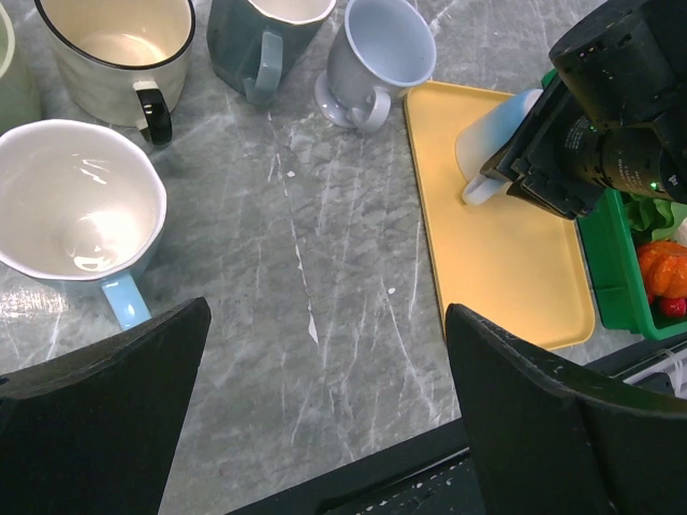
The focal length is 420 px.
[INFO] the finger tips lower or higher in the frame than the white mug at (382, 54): lower
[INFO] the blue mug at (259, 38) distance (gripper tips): 224 millimeters
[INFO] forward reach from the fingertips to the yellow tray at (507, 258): 221 millimeters
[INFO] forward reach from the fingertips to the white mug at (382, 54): 302 millimeters
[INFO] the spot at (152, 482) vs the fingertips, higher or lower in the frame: lower
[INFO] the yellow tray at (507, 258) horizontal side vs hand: right
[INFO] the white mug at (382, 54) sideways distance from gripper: right by 38 millimeters
